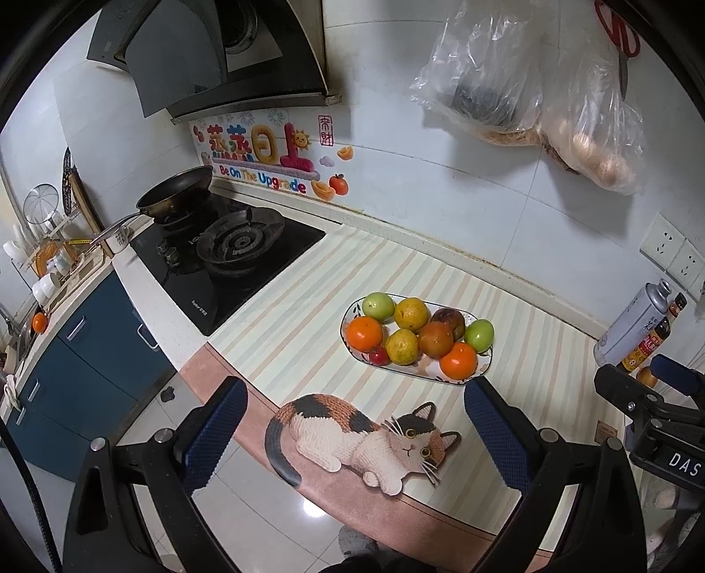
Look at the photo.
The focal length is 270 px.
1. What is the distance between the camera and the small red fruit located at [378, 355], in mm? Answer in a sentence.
The camera is separated from the small red fruit located at [378, 355] by 424 mm.
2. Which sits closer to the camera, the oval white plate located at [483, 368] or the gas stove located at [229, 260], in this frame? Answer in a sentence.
In the comparison between the oval white plate located at [483, 368] and the gas stove located at [229, 260], the closer to the camera is the oval white plate.
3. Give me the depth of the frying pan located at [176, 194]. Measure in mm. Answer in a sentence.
The distance between the lens and the frying pan located at [176, 194] is 654 mm.
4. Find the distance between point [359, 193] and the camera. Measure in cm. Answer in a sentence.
From the viewpoint of this photo, point [359, 193] is 65.0 cm away.
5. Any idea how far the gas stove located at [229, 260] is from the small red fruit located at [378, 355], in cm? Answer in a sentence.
The Euclidean distance from the gas stove located at [229, 260] to the small red fruit located at [378, 355] measures 40.9 cm.
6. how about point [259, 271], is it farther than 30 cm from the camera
Yes
